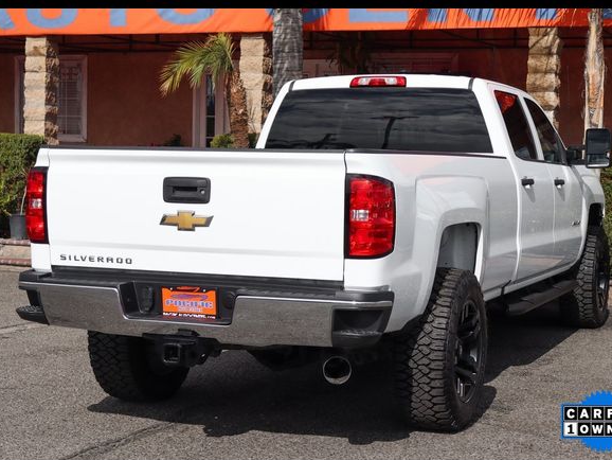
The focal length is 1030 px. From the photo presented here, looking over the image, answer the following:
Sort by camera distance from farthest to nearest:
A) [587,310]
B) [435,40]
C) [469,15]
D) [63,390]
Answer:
[435,40]
[469,15]
[587,310]
[63,390]

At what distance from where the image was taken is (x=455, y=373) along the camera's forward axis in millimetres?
5688

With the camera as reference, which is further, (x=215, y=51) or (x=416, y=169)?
(x=215, y=51)

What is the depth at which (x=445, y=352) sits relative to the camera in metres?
5.39

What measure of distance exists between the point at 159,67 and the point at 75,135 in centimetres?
243

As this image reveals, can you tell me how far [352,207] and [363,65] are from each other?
45.3 ft

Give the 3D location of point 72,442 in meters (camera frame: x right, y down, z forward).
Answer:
(-1.22, 1.11, 5.43)

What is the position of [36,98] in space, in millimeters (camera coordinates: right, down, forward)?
(-4563, -2232, 17570)

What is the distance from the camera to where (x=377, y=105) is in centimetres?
705

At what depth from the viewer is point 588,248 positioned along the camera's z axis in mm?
8899

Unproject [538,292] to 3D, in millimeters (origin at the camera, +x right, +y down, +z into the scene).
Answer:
(1769, 472, 7857)

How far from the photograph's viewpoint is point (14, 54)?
895 inches

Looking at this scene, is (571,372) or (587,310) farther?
(587,310)

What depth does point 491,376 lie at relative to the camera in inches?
282

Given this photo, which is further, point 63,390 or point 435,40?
point 435,40

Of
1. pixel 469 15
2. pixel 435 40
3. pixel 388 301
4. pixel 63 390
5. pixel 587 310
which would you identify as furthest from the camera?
pixel 435 40

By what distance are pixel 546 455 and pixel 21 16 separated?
14.7 meters

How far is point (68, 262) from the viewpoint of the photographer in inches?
217

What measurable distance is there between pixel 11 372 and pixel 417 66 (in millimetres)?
14148

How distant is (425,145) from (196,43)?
10.8 m

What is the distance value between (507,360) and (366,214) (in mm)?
3270

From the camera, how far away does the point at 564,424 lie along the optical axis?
5.79 metres

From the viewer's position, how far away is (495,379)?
7.04 meters
